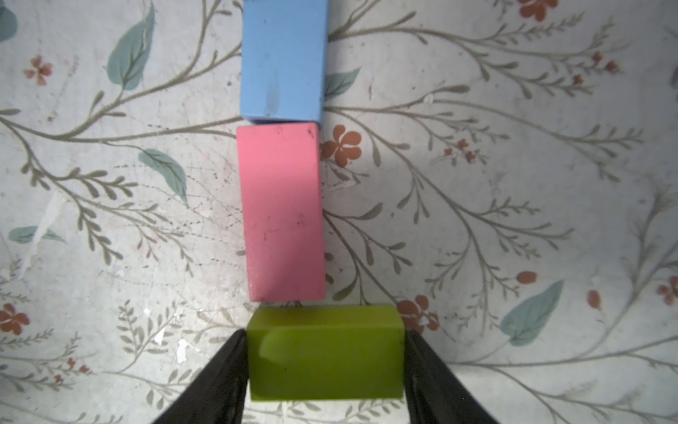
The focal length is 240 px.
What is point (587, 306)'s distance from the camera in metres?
0.104

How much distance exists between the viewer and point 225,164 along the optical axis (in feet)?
0.325

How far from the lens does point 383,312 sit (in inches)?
3.83

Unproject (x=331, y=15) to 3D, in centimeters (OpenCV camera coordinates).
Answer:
(0.1, -7.0, 9.3)

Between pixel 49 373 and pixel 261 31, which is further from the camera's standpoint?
pixel 49 373

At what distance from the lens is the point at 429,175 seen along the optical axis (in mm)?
99

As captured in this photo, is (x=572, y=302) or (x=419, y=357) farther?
(x=572, y=302)

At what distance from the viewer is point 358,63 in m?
0.095

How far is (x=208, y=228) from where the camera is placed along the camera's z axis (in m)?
0.102

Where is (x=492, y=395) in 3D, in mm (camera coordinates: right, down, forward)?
(75, 80, 108)

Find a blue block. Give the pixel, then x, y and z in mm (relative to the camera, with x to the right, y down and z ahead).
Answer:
[282,62], at (-16, -46, 81)

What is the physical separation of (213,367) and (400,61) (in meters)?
0.121

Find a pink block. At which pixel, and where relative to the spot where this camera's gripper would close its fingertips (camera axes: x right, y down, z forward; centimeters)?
(282,213), offset (-1.7, -4.9, -0.9)

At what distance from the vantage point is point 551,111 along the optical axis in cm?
9.6

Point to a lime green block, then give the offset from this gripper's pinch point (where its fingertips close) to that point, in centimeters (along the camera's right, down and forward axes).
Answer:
(325, 355), offset (-0.2, 0.1, -0.6)

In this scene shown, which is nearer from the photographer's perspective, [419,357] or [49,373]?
[419,357]

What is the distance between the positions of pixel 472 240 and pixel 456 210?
0.046 feet

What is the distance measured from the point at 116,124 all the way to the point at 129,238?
45 mm

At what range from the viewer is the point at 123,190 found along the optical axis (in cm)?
10.0

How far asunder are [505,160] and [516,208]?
20 millimetres
